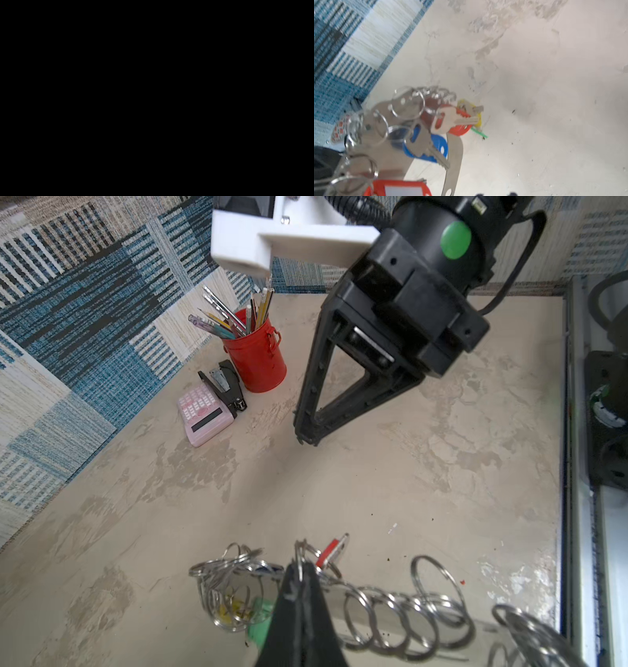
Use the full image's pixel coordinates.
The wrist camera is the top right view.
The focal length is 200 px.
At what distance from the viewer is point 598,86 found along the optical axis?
25.4cm

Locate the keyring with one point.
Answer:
[438,155]

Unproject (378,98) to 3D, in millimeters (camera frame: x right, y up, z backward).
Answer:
(-255, 1, -609)

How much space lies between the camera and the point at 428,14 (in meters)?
0.627

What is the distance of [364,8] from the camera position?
0.616 meters

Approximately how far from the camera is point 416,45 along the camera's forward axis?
595 millimetres

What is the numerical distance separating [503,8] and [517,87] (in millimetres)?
191

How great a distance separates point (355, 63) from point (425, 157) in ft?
2.008

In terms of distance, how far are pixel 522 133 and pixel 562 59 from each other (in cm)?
12.5

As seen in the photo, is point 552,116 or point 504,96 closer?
point 552,116

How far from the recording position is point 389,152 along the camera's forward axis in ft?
0.474

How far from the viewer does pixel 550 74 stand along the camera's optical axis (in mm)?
304

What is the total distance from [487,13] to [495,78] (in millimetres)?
169

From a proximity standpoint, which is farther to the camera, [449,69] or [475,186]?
[449,69]

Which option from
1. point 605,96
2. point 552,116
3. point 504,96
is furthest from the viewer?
point 504,96

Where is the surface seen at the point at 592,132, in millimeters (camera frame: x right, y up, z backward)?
(153, -40, -240)

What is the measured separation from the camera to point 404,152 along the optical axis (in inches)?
5.86

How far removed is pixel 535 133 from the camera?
286 mm
